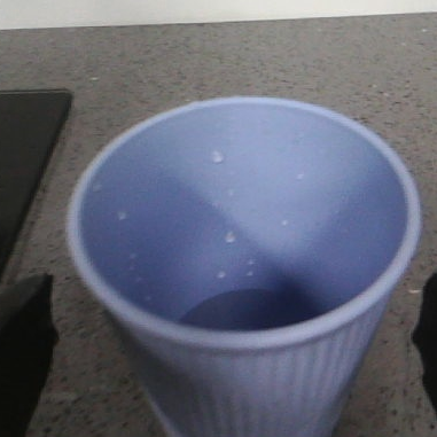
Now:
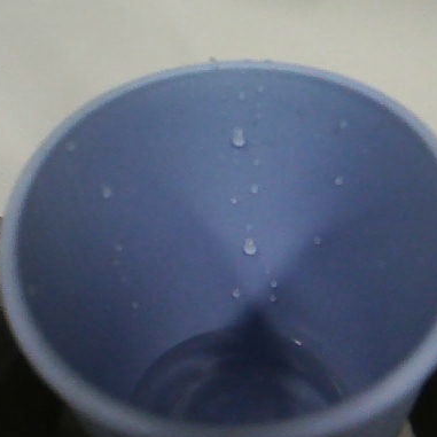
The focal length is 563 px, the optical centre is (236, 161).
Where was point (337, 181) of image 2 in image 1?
moved
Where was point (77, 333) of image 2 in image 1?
on the gripper
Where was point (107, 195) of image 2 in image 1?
moved
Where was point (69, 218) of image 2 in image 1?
moved
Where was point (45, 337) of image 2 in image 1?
on the gripper
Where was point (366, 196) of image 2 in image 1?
moved
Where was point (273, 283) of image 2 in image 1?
moved
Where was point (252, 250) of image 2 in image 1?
moved
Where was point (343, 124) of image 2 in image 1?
moved
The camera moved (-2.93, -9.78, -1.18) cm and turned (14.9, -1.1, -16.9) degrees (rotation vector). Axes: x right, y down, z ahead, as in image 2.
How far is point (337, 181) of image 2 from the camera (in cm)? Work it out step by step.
In image 1: it moved, so can't triangulate
Depth by eye ≈ 12.4 cm
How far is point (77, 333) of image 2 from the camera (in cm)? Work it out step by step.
In image 1: it moves with the camera, so can't triangulate
Depth by eye ≈ 11.2 cm
